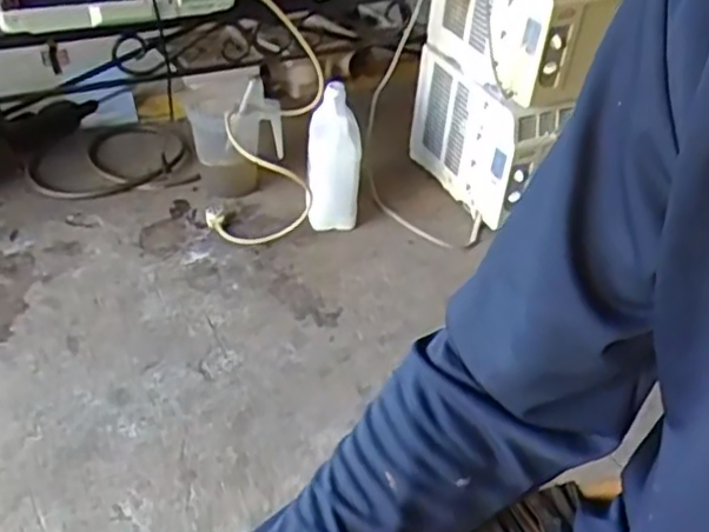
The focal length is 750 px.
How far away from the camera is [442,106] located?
1.77m

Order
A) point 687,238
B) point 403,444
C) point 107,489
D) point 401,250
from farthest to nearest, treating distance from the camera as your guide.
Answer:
point 401,250, point 107,489, point 403,444, point 687,238

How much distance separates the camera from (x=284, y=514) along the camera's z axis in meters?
0.47

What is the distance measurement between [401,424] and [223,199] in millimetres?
1285

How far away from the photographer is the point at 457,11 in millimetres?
1711

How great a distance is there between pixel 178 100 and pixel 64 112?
28.0cm

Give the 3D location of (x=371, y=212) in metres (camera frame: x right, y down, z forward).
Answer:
(0.040, -0.126, 1.750)

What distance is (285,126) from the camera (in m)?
1.67

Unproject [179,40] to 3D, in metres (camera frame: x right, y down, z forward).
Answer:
(-0.372, -0.480, 1.588)

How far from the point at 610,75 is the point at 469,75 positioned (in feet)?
4.46

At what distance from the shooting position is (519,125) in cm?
154.4

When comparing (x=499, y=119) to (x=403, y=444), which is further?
(x=499, y=119)

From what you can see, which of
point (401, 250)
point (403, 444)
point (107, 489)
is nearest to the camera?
point (403, 444)

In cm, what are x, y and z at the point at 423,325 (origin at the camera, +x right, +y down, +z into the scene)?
(13.8, 11.9, 149.5)

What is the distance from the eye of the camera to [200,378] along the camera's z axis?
1.31m

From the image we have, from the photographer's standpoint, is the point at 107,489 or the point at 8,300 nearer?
the point at 107,489

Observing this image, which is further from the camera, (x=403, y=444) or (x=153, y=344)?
(x=153, y=344)

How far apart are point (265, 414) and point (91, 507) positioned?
0.998ft

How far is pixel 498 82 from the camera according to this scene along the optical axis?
1547 millimetres

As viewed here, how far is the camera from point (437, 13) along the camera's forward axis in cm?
170.2

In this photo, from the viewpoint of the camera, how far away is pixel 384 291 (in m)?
1.52

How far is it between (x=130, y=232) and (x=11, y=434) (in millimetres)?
547

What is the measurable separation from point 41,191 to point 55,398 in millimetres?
602
